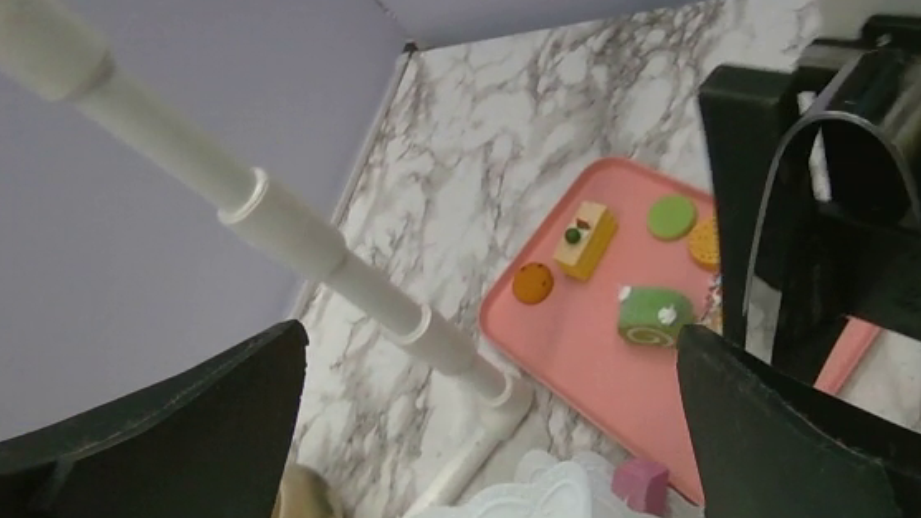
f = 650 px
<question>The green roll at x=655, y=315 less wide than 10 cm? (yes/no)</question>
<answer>yes</answer>
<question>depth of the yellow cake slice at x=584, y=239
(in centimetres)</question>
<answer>Somewhere near 57.9 cm.</answer>
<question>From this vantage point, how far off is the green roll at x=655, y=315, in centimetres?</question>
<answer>Roughly 49.8 cm from the viewpoint.</answer>
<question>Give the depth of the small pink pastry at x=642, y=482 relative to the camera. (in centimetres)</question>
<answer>Close to 43.6 cm.</answer>
